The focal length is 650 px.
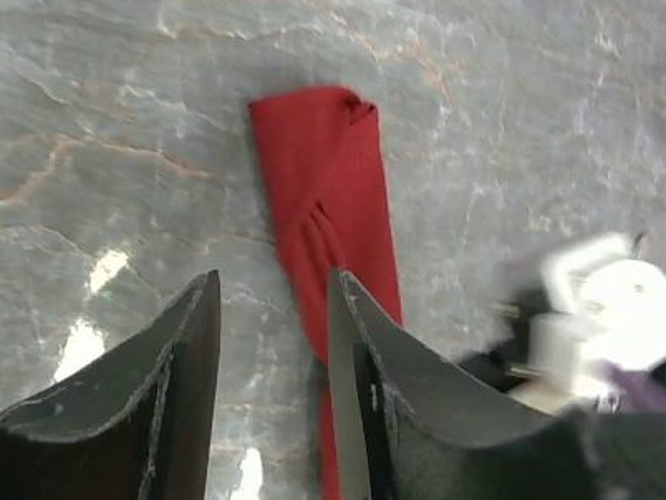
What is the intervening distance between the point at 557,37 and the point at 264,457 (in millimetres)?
359

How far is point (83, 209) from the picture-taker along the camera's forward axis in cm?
30.2

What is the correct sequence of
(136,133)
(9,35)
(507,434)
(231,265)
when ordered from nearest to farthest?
1. (507,434)
2. (9,35)
3. (136,133)
4. (231,265)

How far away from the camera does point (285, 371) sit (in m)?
0.38

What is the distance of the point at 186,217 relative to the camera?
0.33 metres

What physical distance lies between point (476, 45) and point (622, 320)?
0.27m

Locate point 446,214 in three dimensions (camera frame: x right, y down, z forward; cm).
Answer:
(7.5, -2.4, 43.9)

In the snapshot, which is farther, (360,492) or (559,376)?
(559,376)

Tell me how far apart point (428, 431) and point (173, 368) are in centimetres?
4.0

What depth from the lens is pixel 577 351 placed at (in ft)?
0.65

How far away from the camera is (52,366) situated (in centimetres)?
30.3

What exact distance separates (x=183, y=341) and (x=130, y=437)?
38mm

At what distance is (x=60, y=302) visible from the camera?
0.30 metres

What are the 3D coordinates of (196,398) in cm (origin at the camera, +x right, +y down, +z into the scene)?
(-2.2, 2.4, 10.6)

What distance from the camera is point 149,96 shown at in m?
0.31

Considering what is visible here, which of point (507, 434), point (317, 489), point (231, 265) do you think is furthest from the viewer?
point (317, 489)

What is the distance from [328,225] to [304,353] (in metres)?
0.08

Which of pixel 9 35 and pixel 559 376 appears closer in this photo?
pixel 559 376

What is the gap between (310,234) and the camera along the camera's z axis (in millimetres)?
356

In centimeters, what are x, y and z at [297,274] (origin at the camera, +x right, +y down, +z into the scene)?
(-2.0, 1.3, 36.1)

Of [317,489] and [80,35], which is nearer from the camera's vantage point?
[80,35]

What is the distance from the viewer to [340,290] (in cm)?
13.2

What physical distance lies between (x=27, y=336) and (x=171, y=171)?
0.345 ft
